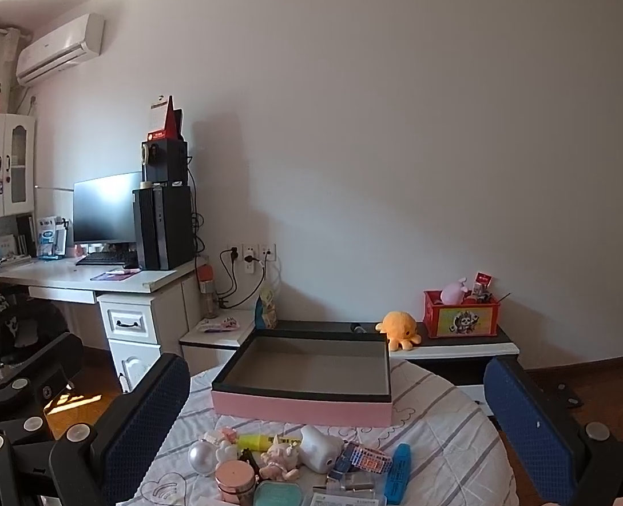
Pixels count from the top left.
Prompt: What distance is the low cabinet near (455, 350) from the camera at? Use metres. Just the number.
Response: 1.36

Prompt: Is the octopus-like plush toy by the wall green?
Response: No, the plush toy is orange.

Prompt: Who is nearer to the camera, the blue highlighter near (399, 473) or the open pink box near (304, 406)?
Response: blue highlighter

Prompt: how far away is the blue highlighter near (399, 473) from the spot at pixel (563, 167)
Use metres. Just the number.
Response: 1.79

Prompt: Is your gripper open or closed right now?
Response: My gripper is open, with its two blue-padded fingers wide apart.

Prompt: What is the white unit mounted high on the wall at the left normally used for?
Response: Cooling or heating the room

